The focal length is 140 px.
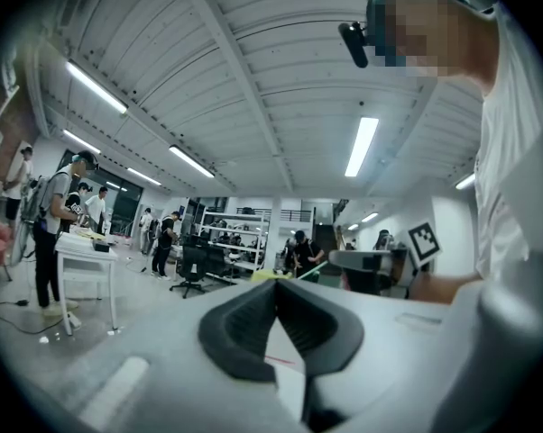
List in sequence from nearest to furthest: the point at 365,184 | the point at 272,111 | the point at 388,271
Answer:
the point at 388,271 → the point at 272,111 → the point at 365,184

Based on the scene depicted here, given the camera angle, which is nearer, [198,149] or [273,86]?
[273,86]

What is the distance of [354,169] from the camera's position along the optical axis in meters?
2.05

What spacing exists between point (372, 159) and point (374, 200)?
1641 millimetres

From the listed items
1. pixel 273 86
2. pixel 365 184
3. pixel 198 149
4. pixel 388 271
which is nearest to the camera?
pixel 388 271

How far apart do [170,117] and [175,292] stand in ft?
10.71

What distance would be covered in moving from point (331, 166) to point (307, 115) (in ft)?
4.64

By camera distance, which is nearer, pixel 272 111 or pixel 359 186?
pixel 272 111

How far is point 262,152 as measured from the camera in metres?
2.65

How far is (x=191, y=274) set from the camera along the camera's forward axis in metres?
2.20

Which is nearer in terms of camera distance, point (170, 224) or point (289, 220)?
point (170, 224)

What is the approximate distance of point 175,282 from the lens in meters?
2.59

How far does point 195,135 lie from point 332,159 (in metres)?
2.83

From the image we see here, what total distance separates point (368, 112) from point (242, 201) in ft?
15.22

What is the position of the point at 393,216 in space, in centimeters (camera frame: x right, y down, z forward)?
(400.1, 2.1, 357.8)

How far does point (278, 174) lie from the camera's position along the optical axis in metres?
3.44

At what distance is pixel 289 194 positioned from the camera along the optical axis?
399.2 cm

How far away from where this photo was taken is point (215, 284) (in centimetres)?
304.4

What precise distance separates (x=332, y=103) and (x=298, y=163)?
153.7 centimetres

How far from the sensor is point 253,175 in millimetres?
3619

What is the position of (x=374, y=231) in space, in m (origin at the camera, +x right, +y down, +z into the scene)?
(3.883, 0.596, 4.400)

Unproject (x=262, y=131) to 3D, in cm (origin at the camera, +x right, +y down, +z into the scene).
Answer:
(-16.2, -146.0, 210.1)

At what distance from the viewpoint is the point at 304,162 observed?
2813 millimetres
